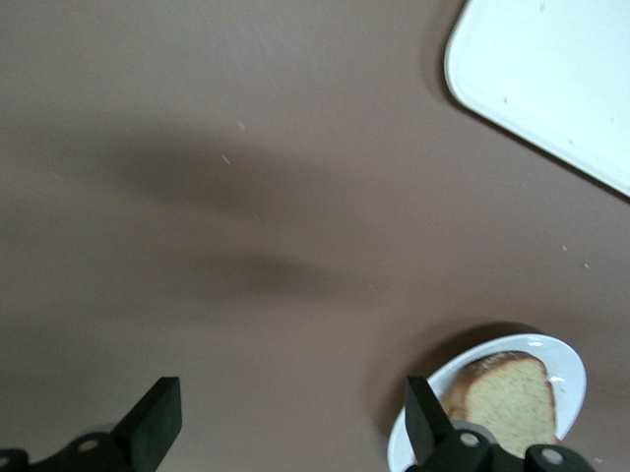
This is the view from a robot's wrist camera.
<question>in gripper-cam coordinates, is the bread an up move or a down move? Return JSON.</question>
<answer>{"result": "down"}</answer>
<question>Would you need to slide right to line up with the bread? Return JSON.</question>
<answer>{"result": true}</answer>
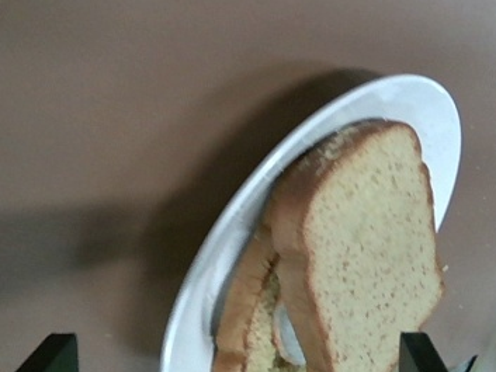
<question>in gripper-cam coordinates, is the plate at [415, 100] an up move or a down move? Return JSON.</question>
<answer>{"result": "up"}</answer>
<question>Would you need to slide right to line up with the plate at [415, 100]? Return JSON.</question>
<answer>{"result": true}</answer>
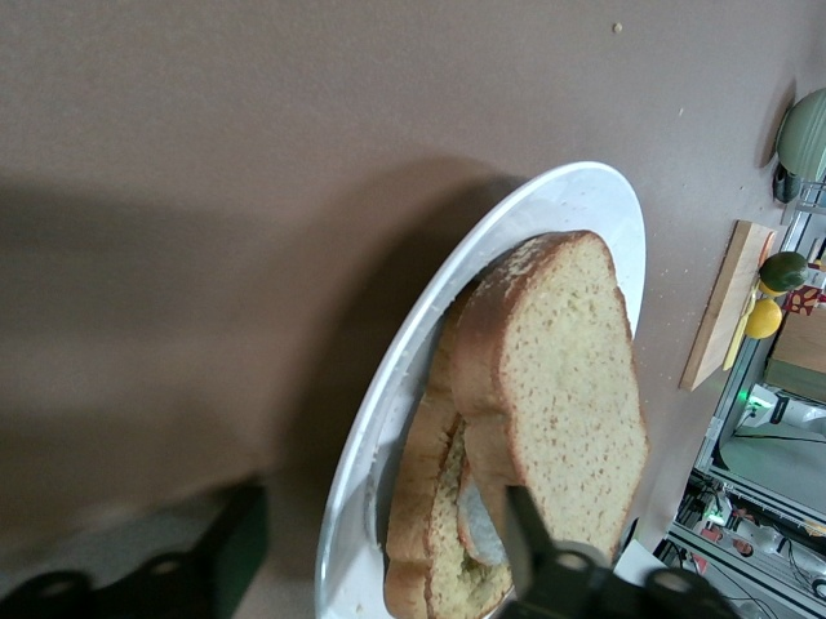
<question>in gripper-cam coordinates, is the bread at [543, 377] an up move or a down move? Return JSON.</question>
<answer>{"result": "up"}</answer>
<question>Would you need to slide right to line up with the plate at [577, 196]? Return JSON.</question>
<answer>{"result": true}</answer>
